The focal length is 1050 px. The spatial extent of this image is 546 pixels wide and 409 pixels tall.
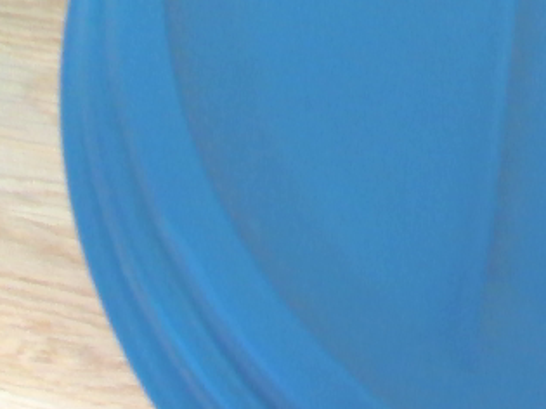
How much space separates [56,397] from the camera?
0.983 feet

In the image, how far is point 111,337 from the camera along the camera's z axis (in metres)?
0.306

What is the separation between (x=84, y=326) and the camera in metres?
0.307

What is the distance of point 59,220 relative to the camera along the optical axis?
1.049ft

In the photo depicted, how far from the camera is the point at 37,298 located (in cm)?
31.1

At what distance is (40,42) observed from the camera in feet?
1.122

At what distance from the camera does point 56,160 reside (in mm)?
327

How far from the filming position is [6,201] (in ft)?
1.055
